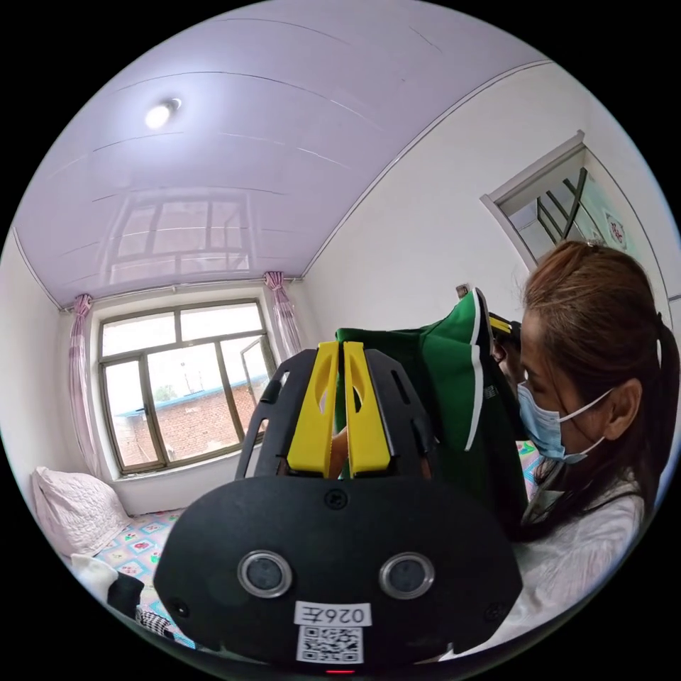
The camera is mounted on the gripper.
[request] Find the distance between the surface at x=200, y=201 and the surface at x=225, y=194.
[reply] 0.26 m or so.
[request] is the surface at x=200, y=201 behind the surface at x=268, y=206 depth-wise
[reply] no
[request] I want to know how far the surface at x=393, y=308 is from the camera.
[reply] Close to 1.95 m.
[request] Say the depth of the surface at x=225, y=194.
[reply] Depth: 1.35 m.
[request] At what distance from the camera does the surface at x=261, y=344 appear?
[reply] Around 2.66 m.
[request] Which is the more distant of the surface at x=425, y=227 and the surface at x=499, y=235?
[reply] The surface at x=425, y=227 is the more distant one.
